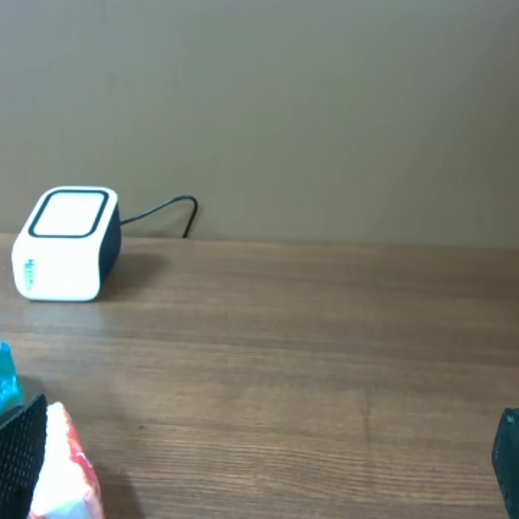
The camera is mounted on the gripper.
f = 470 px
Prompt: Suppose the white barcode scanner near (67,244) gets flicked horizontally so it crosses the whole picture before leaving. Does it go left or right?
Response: Right

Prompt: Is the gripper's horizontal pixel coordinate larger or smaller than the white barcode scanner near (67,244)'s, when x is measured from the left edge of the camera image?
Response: Larger

